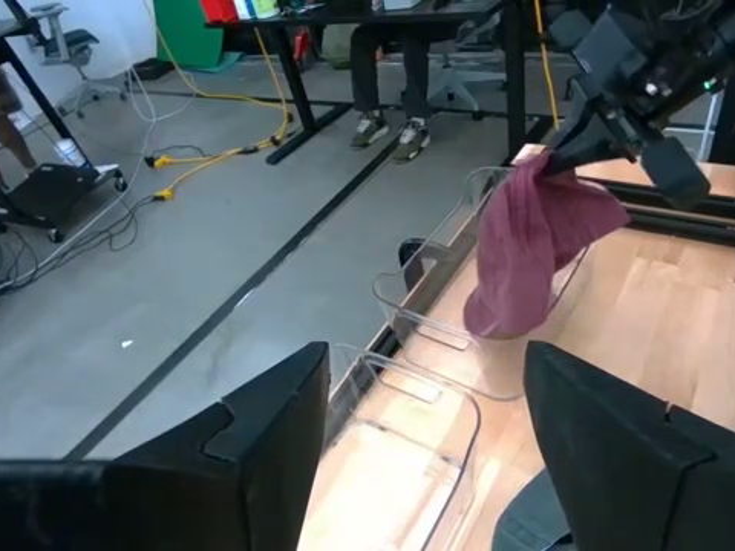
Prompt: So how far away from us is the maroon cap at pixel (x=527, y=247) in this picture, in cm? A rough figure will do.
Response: 42 cm

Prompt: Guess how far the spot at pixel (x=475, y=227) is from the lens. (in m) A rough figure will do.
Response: 0.68 m

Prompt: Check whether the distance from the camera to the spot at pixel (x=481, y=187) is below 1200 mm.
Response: yes

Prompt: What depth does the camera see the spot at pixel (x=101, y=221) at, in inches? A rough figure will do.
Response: 120 in

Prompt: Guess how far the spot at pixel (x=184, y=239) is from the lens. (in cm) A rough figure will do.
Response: 266 cm

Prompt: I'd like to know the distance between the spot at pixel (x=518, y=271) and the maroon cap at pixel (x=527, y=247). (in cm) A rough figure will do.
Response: 2 cm

